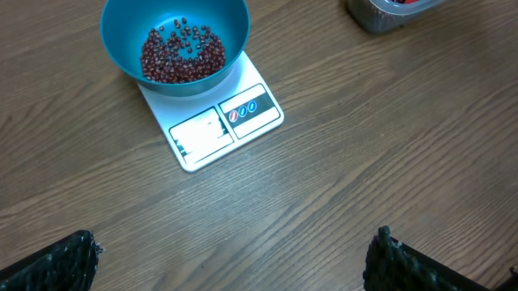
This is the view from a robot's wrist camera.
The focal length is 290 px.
From the fingertips, the distance to the white scale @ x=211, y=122 comes to 29 cm.
Measured in the wrist cam image, the bowl @ x=142, y=8's vertical distance from the end effector's aim line is 7 cm up.
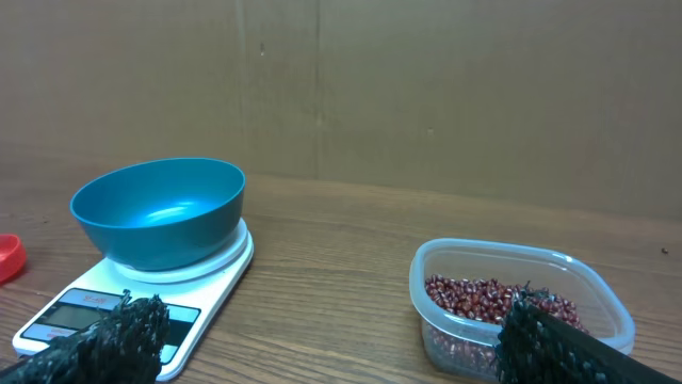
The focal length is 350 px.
From the fingertips, the distance to the white scale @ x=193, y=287 comes to 29 cm.
